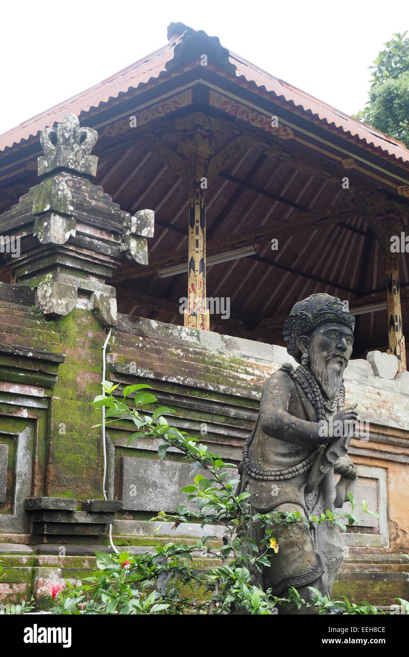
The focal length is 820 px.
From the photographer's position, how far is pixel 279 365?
8133 mm

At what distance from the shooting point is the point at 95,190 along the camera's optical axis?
6.59 m

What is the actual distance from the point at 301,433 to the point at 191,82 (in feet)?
12.7

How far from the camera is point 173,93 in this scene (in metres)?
7.32

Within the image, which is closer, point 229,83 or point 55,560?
point 55,560

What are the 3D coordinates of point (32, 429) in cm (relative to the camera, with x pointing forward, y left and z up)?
(588, 124, -73)

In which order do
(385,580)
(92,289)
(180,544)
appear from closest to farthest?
(180,544) < (92,289) < (385,580)

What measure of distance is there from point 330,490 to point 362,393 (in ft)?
14.0

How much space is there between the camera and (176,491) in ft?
22.0

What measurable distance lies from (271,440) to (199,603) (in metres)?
2.08

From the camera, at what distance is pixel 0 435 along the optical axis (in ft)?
18.7

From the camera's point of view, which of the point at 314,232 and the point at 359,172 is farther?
the point at 314,232

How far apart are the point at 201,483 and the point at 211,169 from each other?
16.9 feet

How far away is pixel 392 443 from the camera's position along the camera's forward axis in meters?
9.22

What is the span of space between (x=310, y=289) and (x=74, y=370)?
921 cm

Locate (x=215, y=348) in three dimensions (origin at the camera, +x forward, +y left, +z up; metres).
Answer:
(7.53, -0.10, -0.18)

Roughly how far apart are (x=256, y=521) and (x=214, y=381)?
9.21ft

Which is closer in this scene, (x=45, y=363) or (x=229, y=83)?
(x=45, y=363)

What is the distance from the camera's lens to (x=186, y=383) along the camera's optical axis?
690cm

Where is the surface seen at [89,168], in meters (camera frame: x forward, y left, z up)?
(6.57, 0.92, 1.28)

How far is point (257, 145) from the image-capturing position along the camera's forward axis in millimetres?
8906

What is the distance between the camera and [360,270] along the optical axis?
47.1ft

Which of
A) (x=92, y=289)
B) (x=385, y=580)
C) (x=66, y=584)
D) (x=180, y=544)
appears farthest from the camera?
(x=385, y=580)
